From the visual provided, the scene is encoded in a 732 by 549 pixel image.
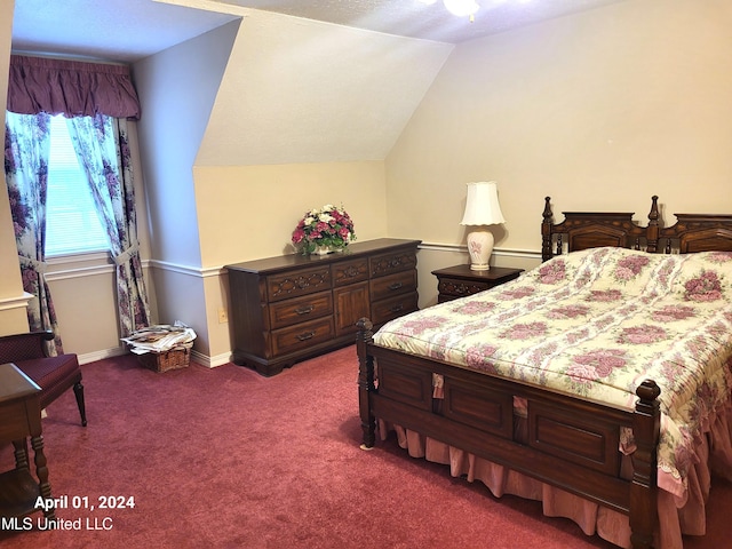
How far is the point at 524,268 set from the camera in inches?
175

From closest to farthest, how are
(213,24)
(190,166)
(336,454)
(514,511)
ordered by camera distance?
1. (514,511)
2. (336,454)
3. (213,24)
4. (190,166)

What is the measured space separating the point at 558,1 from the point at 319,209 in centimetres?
233

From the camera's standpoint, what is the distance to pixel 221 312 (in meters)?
4.29

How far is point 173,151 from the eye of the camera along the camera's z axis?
4223mm

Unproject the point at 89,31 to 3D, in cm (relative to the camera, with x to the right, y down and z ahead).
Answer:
(-173, -153, 348)

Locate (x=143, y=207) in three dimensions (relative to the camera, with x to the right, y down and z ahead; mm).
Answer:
(-1896, -570, 4727)

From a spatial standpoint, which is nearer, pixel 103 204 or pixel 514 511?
pixel 514 511

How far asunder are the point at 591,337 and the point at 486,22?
2519mm

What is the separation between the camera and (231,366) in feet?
14.0

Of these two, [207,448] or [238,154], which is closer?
[207,448]

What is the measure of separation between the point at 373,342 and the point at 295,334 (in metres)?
1.43

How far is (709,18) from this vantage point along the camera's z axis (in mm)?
3303

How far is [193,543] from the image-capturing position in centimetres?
223

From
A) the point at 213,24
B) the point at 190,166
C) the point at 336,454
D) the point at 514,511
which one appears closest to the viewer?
the point at 514,511

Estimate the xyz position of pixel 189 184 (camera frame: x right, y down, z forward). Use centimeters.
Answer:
(-131, -67, 411)

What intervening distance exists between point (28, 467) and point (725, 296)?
359 cm

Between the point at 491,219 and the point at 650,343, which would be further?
the point at 491,219

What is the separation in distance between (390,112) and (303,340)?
211 cm

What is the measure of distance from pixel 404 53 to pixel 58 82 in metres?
2.56

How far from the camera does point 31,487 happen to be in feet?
7.89

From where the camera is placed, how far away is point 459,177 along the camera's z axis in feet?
15.6

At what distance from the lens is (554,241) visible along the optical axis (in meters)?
4.22
